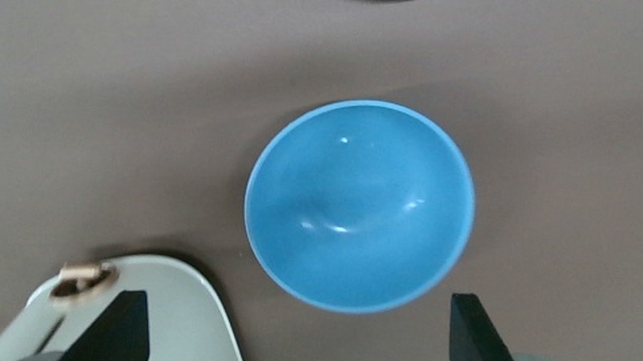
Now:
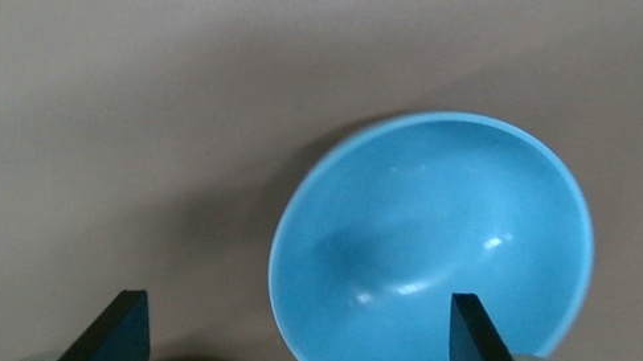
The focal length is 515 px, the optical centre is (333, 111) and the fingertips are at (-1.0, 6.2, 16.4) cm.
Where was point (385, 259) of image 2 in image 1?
[331, 206]
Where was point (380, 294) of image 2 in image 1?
[323, 230]
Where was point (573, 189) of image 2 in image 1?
[464, 171]
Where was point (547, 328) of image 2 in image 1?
[433, 267]
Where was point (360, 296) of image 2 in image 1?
[309, 228]
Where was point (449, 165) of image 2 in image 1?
[383, 143]
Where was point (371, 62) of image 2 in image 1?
[348, 62]
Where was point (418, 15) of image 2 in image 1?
[389, 36]
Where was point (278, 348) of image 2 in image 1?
[236, 257]
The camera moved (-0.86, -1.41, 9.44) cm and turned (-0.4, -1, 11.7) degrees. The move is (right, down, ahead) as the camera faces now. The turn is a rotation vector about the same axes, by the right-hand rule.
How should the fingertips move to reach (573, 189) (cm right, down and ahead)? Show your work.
Match in image 1: (464, 171)
Lens distortion: small
With the camera's turn undone = (464, 171) rotated by (0.4, 1, -11.7) degrees = (483, 139)
Disparity in x = 483 - 573 = -90 px
Pixels from centre = 483 - 333 = 150 px
Depth = (focal length · move right - pixels from centre · move ahead) / disparity = (515 · (-0.86) - 150 · 9.44) / (-90) = (-442.9 - 1416) / (-90) = -1858.9 / (-90) = 20.7 cm
Right of the camera = (x - centre x) · depth / focal length = (573 - 333) · 20.7 / 515 = 9.6 cm
Down from the camera = (y - centre y) · depth / focal length = (189 - 111) · 20.7 / 515 = 3.1 cm
Offset = (right, down, depth) - fingertips = (9.6, 3.1, 20.7) - (-1.0, 6.2, 16.4) = (10.6, -3.1, 4.3) cm
Between the fingers? no
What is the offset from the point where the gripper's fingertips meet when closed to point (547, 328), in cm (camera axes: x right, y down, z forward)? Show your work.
Match in image 1: (433, 267)
Lens distortion: small
With the camera's turn undone = (433, 267) rotated by (0.4, 1, -11.7) degrees = (471, 239)
Disparity in y = 239 - 328 = -89 px
Pixels from centre = 239 - 111 = 128 px
Depth = (focal length · move down - pixels from centre · move ahead) / disparity = (515 · (-1.41) - 128 · 9.44) / (-89) = (-726.15 - 1208.32) / (-89) = -1934.47 / (-89) = 21.7 cm
Right of the camera = (x - centre x) · depth / focal length = (547 - 333) · 21.7 / 515 = 9.0 cm
Down from the camera = (y - centre y) · depth / focal length = (328 - 111) · 21.7 / 515 = 9.1 cm
Offset = (right, down, depth) - fingertips = (9.0, 9.1, 21.7) - (-1.0, 6.2, 16.4) = (10.0, 2.9, 5.3) cm
Between the fingers? no
